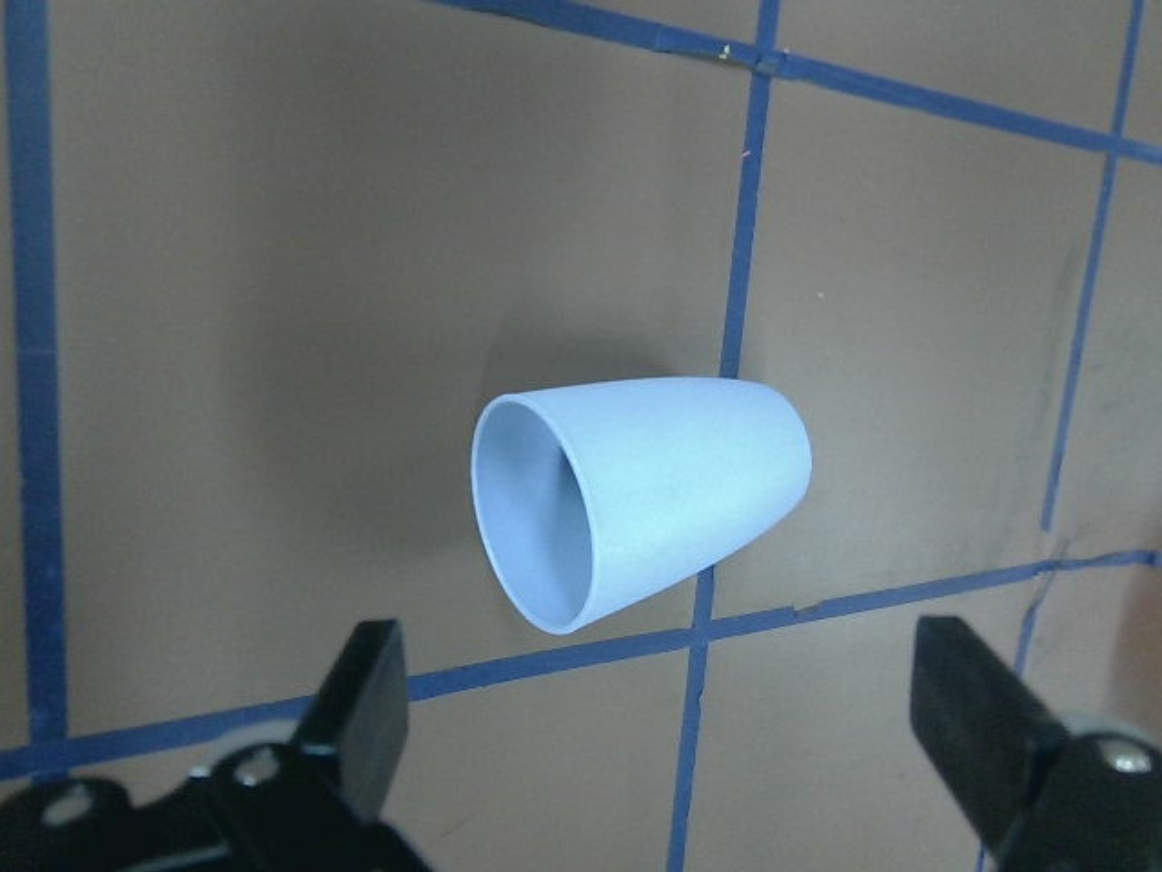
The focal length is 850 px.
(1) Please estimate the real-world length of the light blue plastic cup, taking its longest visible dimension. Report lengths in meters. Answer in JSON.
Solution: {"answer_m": 0.118}
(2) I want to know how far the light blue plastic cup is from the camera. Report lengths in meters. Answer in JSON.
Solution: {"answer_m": 0.241}
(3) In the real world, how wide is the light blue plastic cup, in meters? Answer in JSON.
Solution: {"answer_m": 0.070}
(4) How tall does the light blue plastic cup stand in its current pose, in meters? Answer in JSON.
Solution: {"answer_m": 0.079}
